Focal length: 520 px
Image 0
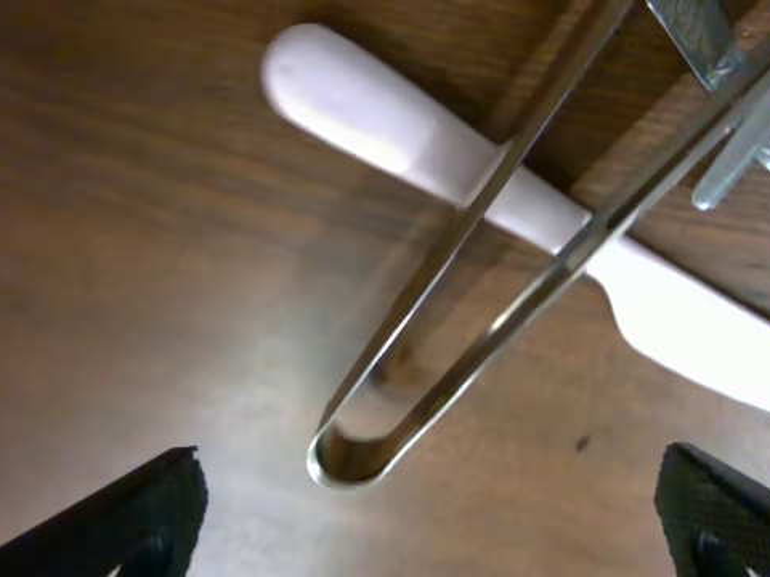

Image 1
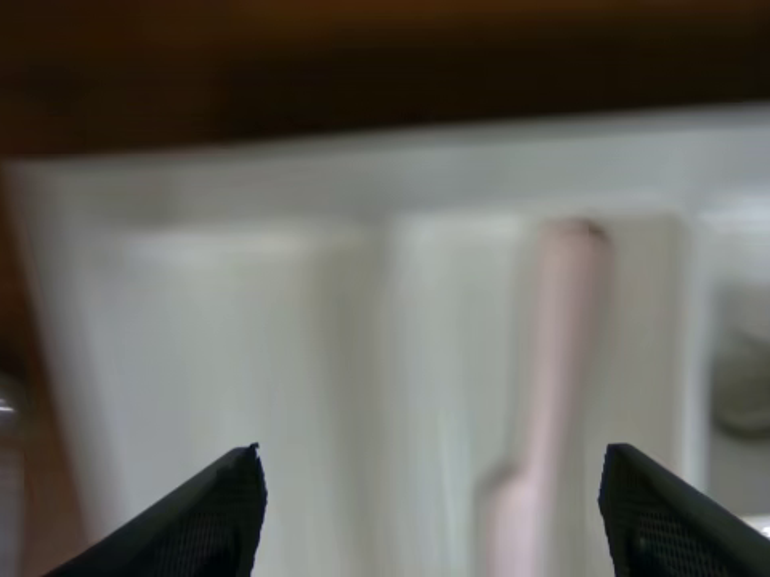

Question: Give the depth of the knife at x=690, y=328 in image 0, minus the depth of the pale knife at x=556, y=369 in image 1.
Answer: -61 mm

